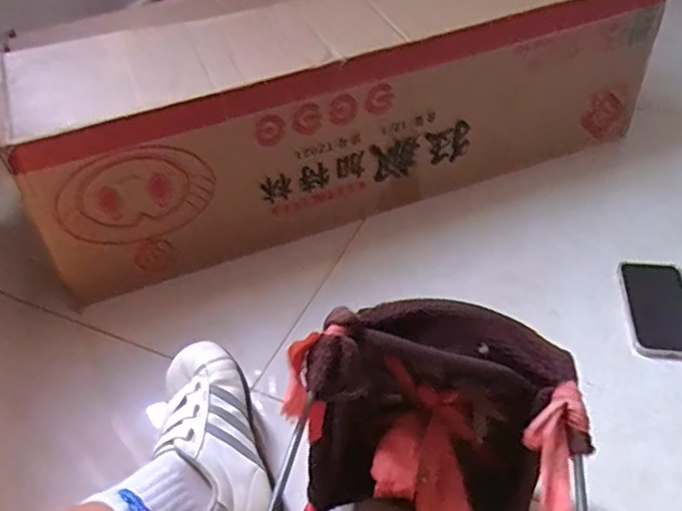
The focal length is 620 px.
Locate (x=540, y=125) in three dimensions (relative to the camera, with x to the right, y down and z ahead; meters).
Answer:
(0.310, -0.203, 0.985)

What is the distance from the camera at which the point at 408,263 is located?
870mm

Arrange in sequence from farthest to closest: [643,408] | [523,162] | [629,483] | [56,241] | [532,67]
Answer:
[523,162] > [532,67] > [56,241] > [643,408] > [629,483]

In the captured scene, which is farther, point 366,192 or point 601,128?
point 601,128

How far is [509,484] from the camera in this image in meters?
0.57

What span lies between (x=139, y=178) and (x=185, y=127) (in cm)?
9.3

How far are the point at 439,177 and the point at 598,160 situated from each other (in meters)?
0.28

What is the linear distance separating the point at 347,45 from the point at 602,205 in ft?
1.49

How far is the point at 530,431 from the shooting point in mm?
426

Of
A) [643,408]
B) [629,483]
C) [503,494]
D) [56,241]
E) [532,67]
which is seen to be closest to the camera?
[503,494]

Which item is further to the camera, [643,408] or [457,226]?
[457,226]

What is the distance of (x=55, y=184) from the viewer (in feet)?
2.40

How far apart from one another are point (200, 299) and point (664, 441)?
0.60 meters

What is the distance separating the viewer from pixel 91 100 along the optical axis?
0.73 metres

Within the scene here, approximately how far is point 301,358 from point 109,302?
511 mm

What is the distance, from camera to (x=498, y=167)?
3.280 ft

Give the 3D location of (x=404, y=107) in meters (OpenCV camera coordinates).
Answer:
(0.087, -0.205, 0.858)

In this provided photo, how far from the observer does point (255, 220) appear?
877 mm

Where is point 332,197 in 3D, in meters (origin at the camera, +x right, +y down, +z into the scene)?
(-0.014, -0.086, 0.904)

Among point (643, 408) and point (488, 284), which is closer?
point (643, 408)

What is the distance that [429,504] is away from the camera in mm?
565

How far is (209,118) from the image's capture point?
0.75 m

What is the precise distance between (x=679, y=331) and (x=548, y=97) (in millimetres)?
391
